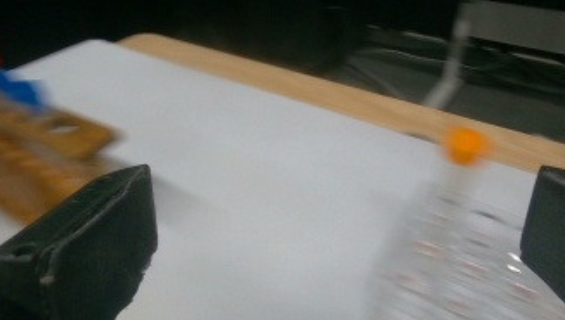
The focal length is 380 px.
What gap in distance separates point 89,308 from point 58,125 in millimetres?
261

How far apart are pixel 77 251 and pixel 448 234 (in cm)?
28.4

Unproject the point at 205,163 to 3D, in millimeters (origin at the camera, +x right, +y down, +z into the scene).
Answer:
(-76, 3, 376)

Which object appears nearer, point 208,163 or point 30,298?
point 30,298

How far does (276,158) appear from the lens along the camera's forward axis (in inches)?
14.82

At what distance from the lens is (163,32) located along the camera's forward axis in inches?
64.31

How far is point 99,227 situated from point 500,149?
0.425 meters

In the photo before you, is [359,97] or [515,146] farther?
[359,97]

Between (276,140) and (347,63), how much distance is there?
162.6 centimetres

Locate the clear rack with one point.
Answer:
(472, 298)

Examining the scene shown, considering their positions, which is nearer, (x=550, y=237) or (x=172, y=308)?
(x=550, y=237)

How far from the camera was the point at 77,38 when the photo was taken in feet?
4.254

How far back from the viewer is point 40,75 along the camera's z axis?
54.5 cm

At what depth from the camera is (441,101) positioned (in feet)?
5.101

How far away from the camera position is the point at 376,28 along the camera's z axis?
218.5cm

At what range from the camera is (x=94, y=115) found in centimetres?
45.7

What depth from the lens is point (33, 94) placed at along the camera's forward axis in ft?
0.841

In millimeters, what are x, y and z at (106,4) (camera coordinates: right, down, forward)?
(-625, -556, 1358)
